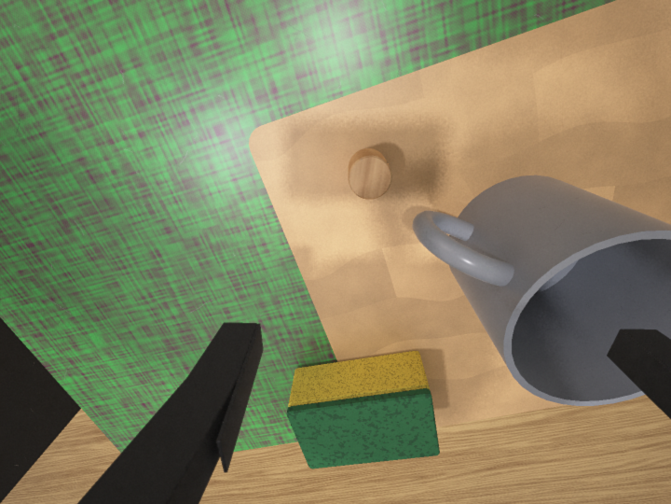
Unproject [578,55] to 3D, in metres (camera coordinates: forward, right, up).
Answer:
(0.155, 0.116, 0.094)

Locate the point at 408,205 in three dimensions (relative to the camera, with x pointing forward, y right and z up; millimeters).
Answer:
(190, 43, 27)

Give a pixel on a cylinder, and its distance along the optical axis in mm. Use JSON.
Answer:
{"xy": [369, 174], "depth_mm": 158}

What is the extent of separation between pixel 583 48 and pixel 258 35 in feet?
0.51

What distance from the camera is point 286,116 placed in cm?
17.2

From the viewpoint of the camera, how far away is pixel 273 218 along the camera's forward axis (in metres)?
0.20

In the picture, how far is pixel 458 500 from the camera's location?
4.868 feet

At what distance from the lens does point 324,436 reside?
0.22 metres

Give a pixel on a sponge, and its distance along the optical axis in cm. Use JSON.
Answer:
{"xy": [363, 411], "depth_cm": 20.8}

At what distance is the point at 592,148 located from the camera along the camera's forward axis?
0.567 feet

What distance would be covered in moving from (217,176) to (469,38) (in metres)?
0.15

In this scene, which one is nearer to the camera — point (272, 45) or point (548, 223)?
point (548, 223)

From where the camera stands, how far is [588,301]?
7.10 inches

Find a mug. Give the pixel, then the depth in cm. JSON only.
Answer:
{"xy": [569, 301], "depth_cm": 18.9}

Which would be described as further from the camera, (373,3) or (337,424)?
(337,424)

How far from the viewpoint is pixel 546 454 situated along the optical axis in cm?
132.0

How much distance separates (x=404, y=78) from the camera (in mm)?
162

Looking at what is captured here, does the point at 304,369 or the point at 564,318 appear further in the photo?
the point at 304,369

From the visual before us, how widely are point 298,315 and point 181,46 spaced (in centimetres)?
16.9

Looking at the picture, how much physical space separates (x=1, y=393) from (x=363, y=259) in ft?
1.46
